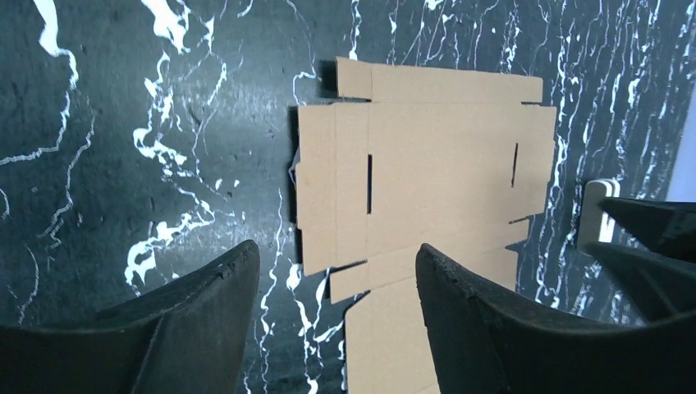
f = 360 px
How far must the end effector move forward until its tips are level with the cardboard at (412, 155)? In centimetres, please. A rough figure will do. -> Around 15 cm.
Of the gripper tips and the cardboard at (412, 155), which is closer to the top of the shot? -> The cardboard at (412, 155).
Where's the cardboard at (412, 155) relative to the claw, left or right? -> Right.
